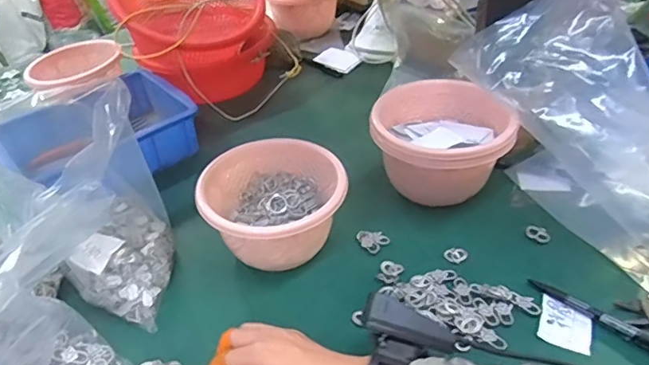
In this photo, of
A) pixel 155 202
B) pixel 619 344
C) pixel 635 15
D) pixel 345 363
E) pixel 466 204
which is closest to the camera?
pixel 345 363

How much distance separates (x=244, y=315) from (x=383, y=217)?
19.5 centimetres

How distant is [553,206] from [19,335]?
0.56 m

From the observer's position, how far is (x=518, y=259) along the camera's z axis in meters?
0.54

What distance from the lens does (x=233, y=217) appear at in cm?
56.0

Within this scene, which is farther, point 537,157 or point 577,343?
point 537,157

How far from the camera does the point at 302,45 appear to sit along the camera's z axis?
3.084ft

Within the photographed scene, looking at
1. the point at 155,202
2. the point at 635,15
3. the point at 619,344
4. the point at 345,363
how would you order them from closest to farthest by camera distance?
1. the point at 345,363
2. the point at 619,344
3. the point at 155,202
4. the point at 635,15

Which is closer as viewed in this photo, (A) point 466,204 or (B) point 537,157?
(A) point 466,204

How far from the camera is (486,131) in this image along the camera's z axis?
24.13 inches

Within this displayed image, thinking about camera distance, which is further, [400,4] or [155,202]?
[400,4]

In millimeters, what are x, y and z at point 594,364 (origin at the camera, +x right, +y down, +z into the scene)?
(223, 152, 447)

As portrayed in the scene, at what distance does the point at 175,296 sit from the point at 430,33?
1.890 ft

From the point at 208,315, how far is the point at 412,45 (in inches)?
22.47

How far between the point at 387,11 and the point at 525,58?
1.260 feet

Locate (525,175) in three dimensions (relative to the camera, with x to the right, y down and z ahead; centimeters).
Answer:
(24.2, -0.7, 64.9)

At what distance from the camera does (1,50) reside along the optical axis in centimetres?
240.8

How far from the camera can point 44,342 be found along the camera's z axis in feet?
1.41

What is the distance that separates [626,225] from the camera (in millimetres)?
553

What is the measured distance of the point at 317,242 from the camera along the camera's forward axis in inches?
20.24

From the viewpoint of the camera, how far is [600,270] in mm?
526

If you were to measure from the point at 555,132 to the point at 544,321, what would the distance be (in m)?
0.18

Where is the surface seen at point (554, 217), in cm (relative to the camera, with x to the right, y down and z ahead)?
(25.0, 4.0, 58.9)
